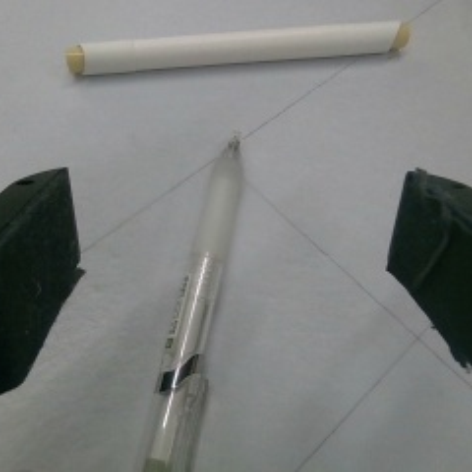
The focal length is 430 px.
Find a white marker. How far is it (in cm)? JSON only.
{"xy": [364, 38], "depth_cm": 18.1}
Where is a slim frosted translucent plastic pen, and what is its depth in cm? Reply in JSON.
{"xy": [181, 380], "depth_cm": 12.3}
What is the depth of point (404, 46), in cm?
19.2
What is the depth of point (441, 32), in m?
0.196
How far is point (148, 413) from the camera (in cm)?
12.1
